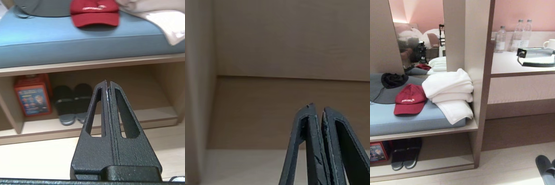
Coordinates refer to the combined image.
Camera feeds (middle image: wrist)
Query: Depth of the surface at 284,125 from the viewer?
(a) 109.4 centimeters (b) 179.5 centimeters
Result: a
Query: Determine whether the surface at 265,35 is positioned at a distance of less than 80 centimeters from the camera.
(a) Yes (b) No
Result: b
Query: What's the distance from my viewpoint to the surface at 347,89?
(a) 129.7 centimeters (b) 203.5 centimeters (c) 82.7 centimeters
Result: a
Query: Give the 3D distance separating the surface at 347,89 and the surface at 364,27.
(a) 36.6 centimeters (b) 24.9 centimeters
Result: b
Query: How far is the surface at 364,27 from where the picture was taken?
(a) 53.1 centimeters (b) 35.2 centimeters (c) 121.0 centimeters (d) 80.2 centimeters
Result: c
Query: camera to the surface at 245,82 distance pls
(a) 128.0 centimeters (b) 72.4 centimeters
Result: a
